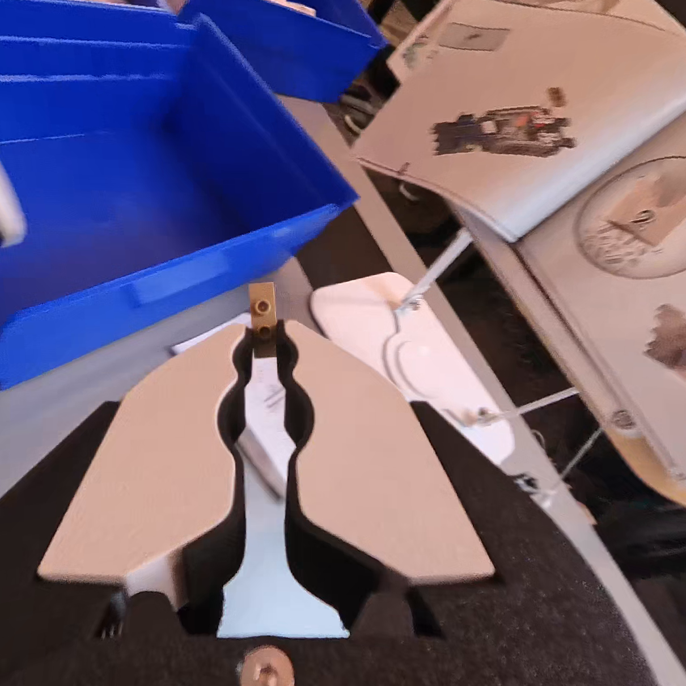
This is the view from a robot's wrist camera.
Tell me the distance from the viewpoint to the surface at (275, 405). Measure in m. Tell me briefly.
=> It's about 0.347 m away.
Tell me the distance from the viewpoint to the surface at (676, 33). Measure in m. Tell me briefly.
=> Maybe 0.292 m.
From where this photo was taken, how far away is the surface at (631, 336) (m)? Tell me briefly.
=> The surface at (631, 336) sits about 0.294 m away.
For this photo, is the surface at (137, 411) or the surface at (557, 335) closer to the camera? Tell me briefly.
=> The surface at (137, 411) is closer.
